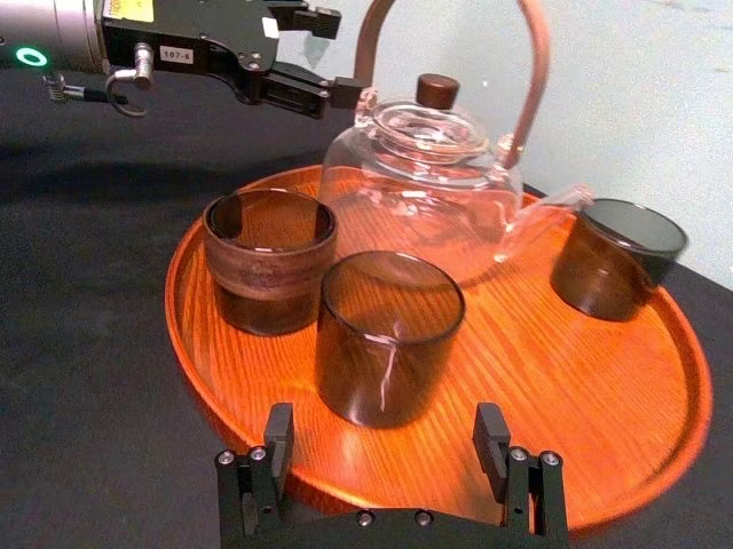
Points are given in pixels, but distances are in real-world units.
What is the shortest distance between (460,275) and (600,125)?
0.807 ft

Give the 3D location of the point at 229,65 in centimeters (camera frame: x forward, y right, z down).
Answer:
(27.0, -8.4, -13.1)

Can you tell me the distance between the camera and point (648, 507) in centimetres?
20.3

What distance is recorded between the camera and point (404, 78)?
603 mm

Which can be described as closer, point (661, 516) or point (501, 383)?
point (661, 516)

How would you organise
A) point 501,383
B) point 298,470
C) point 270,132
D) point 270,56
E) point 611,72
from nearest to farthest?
point 298,470, point 501,383, point 270,56, point 611,72, point 270,132

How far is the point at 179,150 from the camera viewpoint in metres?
0.44

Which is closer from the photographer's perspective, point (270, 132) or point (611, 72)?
point (611, 72)

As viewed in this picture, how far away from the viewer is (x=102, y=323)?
0.823 ft

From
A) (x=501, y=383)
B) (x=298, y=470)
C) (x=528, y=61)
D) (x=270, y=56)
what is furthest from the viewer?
(x=528, y=61)

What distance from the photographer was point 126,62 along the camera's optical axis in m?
0.26

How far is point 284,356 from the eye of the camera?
0.24 meters

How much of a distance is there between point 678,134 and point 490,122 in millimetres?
195

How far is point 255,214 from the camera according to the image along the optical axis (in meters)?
0.27

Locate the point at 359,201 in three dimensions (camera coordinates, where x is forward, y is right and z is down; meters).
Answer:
(0.282, -0.006, -0.050)

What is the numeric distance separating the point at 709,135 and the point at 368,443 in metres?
0.36

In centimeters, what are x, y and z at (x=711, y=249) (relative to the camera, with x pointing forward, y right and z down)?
(37.4, 28.7, -2.7)

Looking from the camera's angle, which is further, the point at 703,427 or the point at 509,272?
the point at 509,272

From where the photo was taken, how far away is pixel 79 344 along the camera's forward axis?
0.24m

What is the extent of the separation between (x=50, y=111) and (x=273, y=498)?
1.711ft

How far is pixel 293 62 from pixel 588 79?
550 mm

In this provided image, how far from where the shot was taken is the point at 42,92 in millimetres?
518

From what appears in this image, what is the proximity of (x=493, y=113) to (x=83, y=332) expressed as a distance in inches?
17.83
